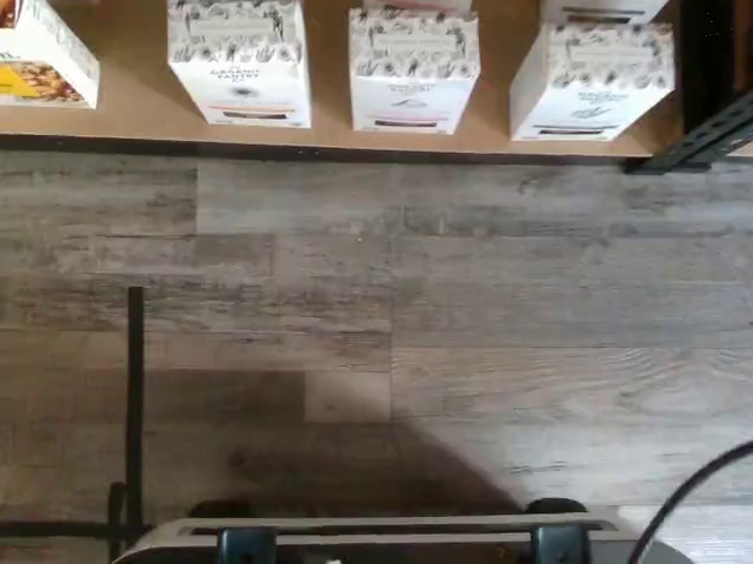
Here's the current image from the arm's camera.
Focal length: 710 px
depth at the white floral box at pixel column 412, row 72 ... 664 mm.
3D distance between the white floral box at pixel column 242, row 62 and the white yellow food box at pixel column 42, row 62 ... 214 mm.
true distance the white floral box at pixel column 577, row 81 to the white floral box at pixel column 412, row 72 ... 154 mm.
